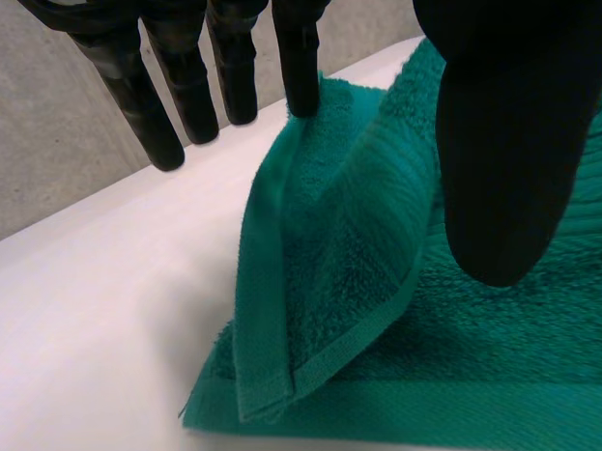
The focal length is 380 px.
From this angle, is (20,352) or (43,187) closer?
(20,352)

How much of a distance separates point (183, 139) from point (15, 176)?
9.43 inches

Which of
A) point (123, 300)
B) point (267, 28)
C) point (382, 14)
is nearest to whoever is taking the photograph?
point (123, 300)

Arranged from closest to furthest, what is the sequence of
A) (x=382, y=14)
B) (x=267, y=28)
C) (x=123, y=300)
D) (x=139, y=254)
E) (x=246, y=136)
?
1. (x=123, y=300)
2. (x=139, y=254)
3. (x=246, y=136)
4. (x=267, y=28)
5. (x=382, y=14)

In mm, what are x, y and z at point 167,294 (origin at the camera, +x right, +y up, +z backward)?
(-81, -42, -230)

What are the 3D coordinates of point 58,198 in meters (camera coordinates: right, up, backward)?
(-0.354, 0.039, -0.550)

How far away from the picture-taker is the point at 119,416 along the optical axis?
0.16m

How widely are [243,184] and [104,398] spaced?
0.718 feet

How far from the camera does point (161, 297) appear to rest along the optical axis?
229mm

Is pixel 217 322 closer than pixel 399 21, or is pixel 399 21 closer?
pixel 217 322

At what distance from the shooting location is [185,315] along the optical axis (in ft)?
0.68

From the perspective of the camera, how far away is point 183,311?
8.29 inches

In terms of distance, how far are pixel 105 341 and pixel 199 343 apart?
0.206ft

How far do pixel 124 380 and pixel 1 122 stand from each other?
0.49 m

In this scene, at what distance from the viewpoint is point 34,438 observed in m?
0.17

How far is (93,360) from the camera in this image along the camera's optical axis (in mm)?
199

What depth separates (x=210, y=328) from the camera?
194 millimetres

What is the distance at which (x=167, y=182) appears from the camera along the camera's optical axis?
465mm

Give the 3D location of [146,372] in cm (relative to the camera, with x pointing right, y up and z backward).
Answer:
(-7.4, -7.0, -18.0)

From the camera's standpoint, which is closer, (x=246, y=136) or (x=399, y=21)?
(x=246, y=136)

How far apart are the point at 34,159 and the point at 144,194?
0.670 ft

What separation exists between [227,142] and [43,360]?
1.290 feet

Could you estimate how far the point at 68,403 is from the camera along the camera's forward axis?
0.588ft
